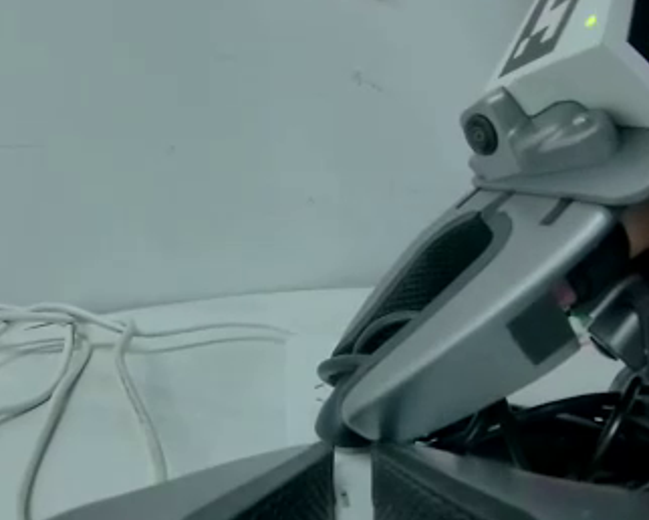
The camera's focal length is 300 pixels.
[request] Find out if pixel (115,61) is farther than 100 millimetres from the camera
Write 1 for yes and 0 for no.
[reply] 1
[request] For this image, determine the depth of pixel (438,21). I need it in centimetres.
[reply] 48.0 centimetres
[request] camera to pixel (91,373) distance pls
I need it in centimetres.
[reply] 18.8 centimetres
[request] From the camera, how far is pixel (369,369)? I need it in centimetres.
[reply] 9.6 centimetres
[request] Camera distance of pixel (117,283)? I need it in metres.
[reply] 0.301 metres
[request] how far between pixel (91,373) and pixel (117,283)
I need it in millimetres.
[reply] 137 millimetres
